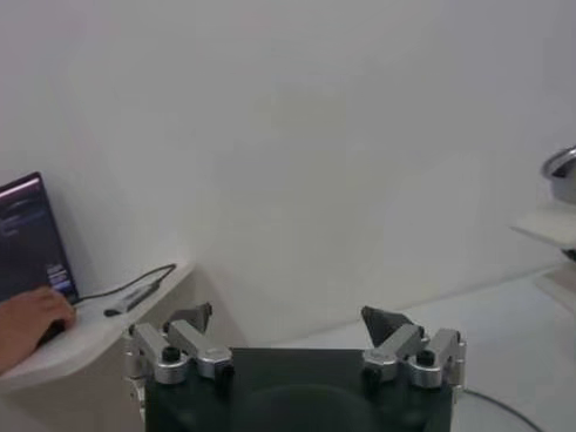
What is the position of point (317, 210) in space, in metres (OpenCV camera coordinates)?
(0.049, -0.009, 0.664)

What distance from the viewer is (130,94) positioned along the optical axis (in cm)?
66.3

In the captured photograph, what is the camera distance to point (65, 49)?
0.661 meters

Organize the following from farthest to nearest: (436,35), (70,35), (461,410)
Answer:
(70,35), (436,35), (461,410)

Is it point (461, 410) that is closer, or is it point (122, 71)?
point (461, 410)

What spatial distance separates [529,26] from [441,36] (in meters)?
0.124

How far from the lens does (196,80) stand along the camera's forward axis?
646 millimetres

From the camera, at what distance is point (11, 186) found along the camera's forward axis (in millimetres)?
710

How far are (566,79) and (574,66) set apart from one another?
2.0 centimetres

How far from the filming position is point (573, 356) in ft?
1.430

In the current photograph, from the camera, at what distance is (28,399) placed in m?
0.796

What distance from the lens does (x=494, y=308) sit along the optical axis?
57.8 cm

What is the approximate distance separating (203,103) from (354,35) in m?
0.269

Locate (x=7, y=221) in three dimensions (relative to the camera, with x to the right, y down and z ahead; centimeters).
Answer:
(-53.7, 1.0, 71.1)

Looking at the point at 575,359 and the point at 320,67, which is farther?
the point at 320,67

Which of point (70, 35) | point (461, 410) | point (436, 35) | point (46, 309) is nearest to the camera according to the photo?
point (461, 410)

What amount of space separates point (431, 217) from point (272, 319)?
33.1cm

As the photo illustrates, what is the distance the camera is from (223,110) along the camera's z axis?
651 mm

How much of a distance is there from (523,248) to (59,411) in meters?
0.956

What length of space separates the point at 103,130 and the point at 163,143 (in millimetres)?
116

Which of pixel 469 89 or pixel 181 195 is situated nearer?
pixel 469 89

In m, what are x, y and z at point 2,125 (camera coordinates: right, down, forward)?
(-0.538, -0.171, 0.701)

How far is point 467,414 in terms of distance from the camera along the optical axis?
40.9 cm
